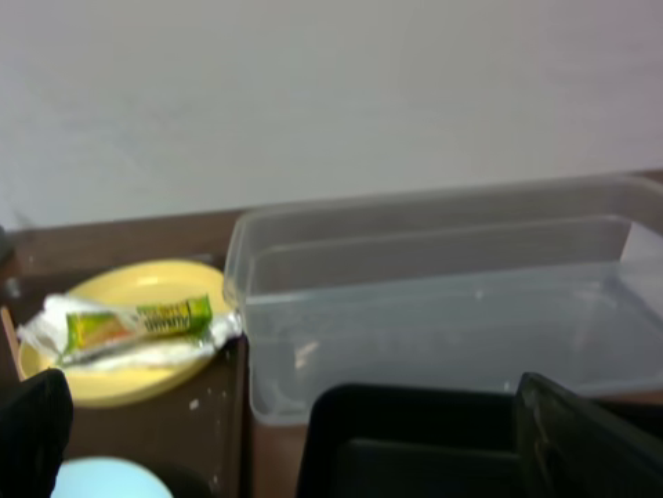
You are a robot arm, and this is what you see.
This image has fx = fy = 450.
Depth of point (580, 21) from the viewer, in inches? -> 22.5 in from the camera.
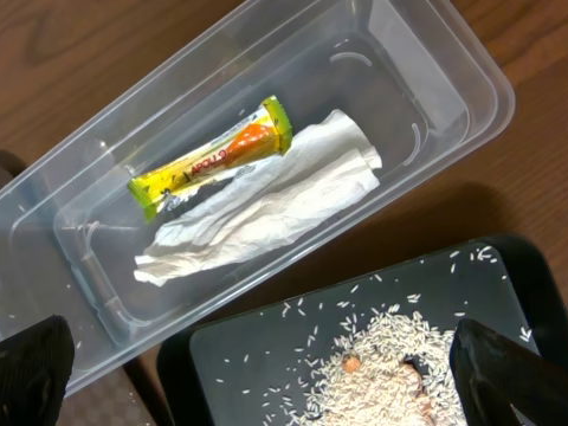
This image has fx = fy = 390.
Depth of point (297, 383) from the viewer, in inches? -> 11.9 in from the camera.
